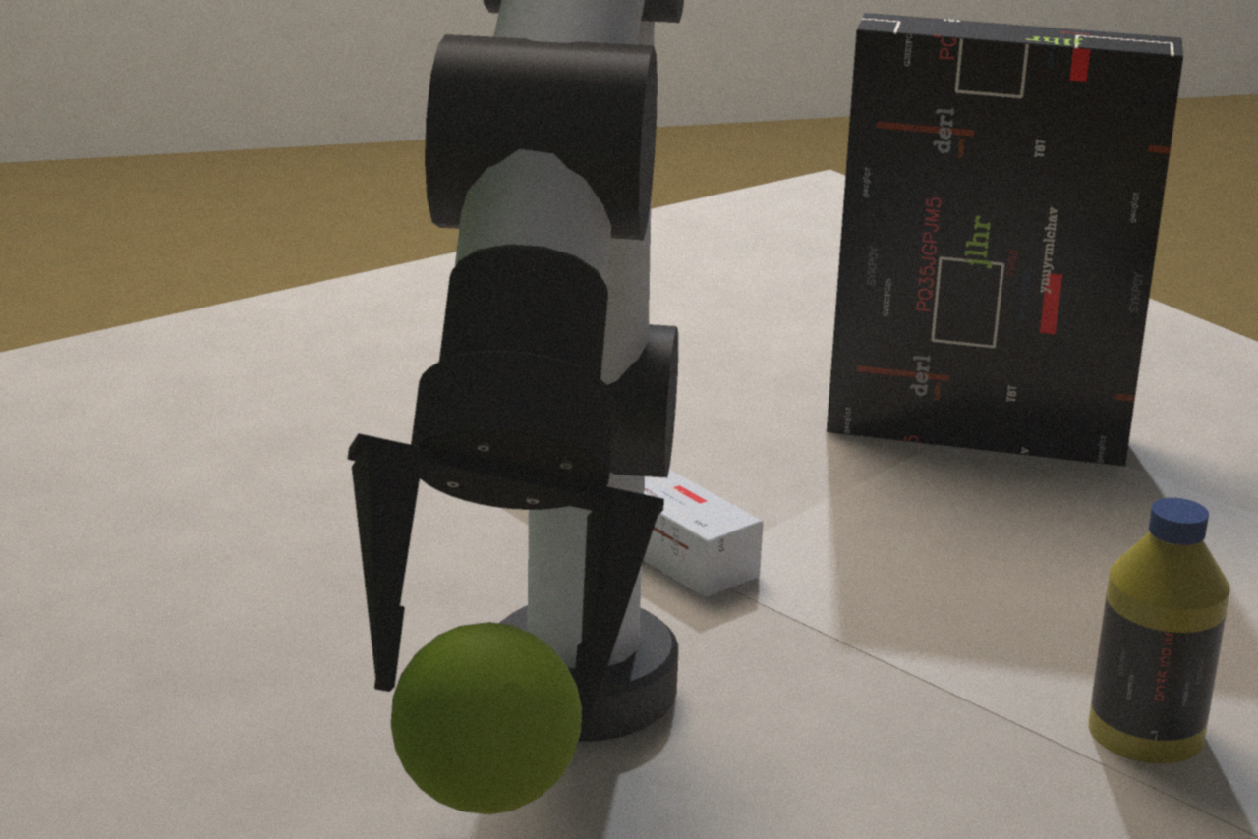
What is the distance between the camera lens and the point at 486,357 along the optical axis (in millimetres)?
827

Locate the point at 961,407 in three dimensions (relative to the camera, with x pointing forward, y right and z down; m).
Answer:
(1.514, 0.237, -0.009)

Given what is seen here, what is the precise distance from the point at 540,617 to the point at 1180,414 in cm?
63.5

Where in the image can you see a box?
(1000, 234)

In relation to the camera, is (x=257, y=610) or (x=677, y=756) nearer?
(x=677, y=756)

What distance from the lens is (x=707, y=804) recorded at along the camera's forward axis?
1122 millimetres

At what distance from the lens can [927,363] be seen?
4.940 ft

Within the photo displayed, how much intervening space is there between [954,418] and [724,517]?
26.3cm

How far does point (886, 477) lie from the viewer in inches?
58.27

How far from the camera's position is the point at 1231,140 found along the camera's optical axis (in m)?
4.647

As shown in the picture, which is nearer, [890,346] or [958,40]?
[958,40]

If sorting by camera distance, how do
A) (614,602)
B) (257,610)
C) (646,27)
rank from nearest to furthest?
(614,602) → (646,27) → (257,610)

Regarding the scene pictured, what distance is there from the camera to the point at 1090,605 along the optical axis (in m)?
1.325

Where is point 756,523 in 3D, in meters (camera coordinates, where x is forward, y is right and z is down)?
(1.325, 0.079, 0.065)

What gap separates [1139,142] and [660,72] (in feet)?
10.556

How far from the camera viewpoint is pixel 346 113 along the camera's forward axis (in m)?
4.417

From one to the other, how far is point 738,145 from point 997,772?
3.442 metres

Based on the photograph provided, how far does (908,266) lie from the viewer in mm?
1480
